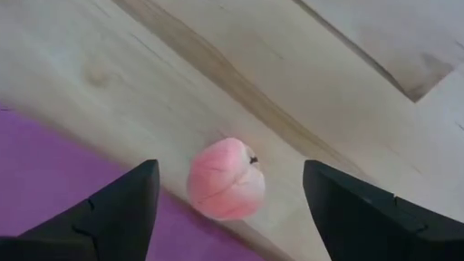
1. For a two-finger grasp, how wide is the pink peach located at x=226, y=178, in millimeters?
Approx. 33 millimeters.
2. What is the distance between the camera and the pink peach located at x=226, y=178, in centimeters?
Approx. 11.6 centimeters.
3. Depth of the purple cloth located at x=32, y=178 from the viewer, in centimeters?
Approx. 15.1 centimeters.
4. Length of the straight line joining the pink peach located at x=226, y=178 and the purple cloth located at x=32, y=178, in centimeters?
Approx. 10.5 centimeters.
